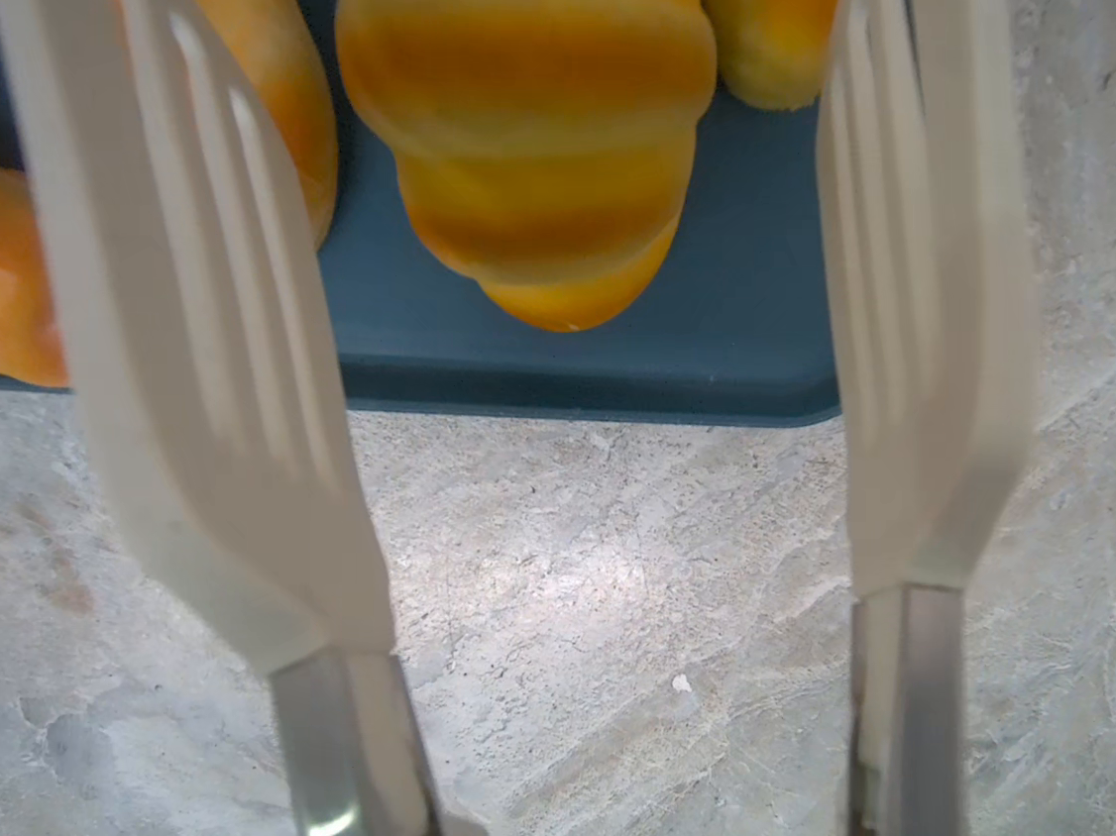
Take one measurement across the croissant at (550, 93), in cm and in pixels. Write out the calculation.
Physical span ≈ 6.4 cm
Edge pixels: (348, 93), (713, 93)
Apparent span = 713 - 348 = 365 px
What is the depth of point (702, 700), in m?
0.220
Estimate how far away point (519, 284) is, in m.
0.137
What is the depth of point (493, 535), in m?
0.190
